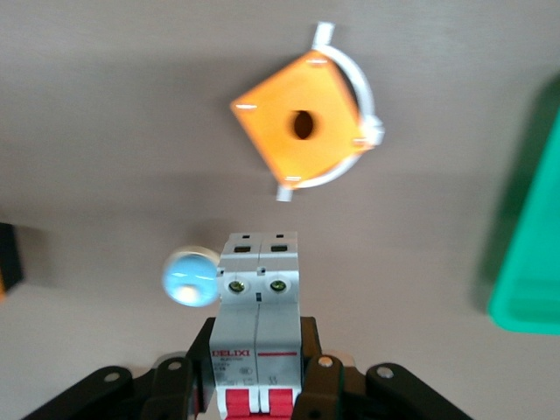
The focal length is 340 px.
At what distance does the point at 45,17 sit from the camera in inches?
11.04

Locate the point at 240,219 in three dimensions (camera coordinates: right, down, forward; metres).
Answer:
(-0.043, 0.008, 0.349)

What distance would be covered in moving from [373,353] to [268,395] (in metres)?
0.32

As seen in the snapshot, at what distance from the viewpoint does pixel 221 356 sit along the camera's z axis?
0.13 meters

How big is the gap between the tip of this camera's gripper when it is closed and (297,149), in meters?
0.14

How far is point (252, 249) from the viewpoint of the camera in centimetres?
16.5

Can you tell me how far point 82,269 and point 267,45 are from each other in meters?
0.32

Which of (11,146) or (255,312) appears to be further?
(11,146)

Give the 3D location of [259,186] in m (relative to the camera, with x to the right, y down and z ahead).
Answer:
(-0.022, -0.024, 0.333)

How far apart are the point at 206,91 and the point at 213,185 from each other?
89 millimetres

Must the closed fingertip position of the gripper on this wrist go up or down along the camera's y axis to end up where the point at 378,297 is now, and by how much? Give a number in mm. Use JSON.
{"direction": "down", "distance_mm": 37}

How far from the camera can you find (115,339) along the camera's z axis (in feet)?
1.40

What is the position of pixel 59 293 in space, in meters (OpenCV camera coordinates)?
(-0.267, 0.098, 0.401)

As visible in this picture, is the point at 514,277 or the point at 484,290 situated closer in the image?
the point at 514,277

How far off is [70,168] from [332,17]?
283mm

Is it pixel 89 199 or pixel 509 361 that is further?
pixel 509 361

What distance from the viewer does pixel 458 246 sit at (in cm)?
35.0

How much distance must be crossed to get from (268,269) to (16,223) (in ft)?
1.17

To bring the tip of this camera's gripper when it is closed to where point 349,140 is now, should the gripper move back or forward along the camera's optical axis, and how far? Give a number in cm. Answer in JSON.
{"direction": "forward", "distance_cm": 8.5}

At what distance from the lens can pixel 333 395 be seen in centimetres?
9.4

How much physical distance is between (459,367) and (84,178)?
19.15 inches

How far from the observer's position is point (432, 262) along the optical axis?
0.36m

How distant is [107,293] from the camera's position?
39.8 centimetres

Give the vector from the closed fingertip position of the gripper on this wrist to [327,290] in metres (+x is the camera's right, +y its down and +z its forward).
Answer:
(0.062, 0.030, 0.217)

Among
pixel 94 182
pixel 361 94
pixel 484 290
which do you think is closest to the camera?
pixel 361 94

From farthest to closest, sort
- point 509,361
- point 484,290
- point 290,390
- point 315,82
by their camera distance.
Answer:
point 509,361
point 484,290
point 315,82
point 290,390

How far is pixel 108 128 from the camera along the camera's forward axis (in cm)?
31.6
